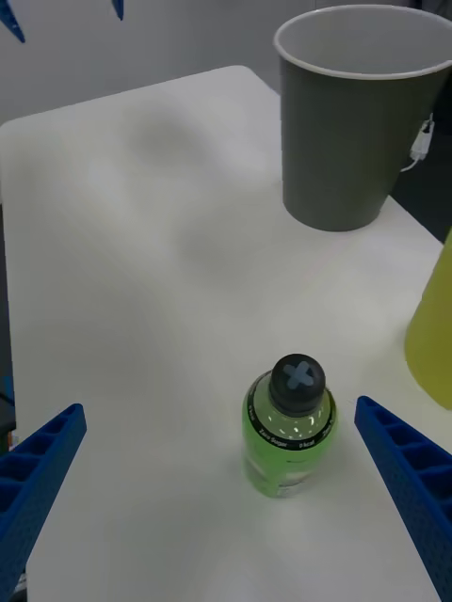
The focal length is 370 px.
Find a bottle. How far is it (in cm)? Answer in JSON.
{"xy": [289, 433], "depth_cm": 21.9}
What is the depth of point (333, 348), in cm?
44.3
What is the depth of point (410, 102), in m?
0.383
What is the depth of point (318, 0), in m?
1.707
